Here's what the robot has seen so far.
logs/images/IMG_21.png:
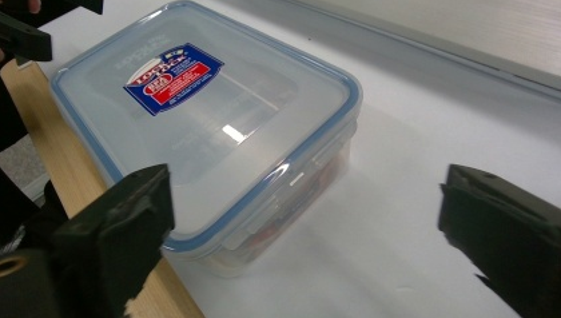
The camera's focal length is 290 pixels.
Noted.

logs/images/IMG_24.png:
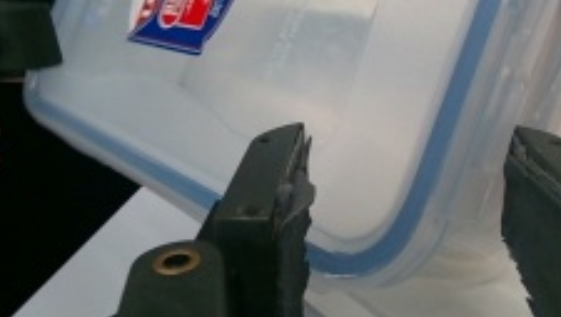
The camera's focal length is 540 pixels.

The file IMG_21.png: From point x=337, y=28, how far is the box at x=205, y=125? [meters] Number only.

0.200

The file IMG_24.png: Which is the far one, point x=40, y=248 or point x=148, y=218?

point x=40, y=248

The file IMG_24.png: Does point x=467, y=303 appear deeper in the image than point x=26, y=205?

No.

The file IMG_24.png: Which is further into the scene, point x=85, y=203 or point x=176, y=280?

point x=85, y=203

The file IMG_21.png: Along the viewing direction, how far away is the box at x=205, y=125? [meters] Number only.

0.161

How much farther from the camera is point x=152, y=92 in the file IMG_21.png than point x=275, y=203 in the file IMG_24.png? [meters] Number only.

0.106

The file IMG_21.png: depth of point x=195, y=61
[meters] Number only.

0.192

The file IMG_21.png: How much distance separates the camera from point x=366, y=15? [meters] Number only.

0.271

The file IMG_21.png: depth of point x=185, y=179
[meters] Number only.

0.144

